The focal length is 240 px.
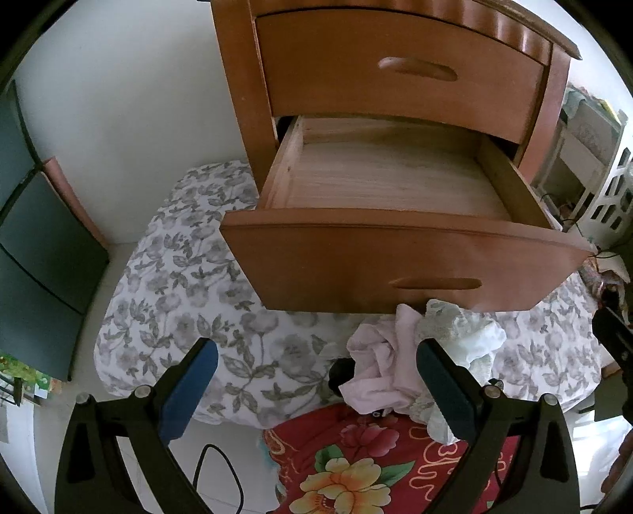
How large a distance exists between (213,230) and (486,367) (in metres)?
0.581

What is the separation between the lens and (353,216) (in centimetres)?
16.1

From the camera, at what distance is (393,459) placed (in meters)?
0.166

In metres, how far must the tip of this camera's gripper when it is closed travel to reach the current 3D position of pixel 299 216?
0.082

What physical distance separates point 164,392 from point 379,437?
0.681 ft

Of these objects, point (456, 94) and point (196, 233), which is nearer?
point (456, 94)

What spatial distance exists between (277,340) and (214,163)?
0.663m

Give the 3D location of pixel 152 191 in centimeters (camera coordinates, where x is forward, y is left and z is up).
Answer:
(85.4, 71.9, 35.4)

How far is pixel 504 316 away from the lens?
0.361m

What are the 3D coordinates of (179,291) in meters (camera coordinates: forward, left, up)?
(0.453, 0.287, -0.043)

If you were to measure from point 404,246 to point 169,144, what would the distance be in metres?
0.886

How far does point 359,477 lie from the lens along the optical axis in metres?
0.162

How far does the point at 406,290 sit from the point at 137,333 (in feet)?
1.684

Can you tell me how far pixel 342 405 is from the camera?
0.982 ft

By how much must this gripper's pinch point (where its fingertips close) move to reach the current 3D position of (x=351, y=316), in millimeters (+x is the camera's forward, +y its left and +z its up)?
(269, -60, -41)

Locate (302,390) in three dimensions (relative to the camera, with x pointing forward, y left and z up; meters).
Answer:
(0.340, 0.019, -0.181)

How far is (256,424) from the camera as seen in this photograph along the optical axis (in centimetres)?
31.1

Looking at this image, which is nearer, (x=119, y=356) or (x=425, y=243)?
(x=425, y=243)

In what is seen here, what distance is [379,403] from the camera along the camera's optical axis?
0.197m

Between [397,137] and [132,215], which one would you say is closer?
[397,137]

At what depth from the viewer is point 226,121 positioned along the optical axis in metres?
0.608

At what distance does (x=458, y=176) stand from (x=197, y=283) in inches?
21.00

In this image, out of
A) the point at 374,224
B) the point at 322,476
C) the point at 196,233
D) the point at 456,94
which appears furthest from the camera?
the point at 196,233

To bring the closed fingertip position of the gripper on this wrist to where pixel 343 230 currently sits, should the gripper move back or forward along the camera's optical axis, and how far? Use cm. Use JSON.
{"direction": "forward", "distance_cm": 3.3}

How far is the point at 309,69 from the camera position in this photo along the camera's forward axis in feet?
0.695

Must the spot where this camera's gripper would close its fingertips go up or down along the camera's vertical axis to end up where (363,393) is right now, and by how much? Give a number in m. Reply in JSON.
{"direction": "down", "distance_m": 0.080}

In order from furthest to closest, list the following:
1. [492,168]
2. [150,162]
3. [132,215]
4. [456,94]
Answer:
[132,215]
[150,162]
[492,168]
[456,94]
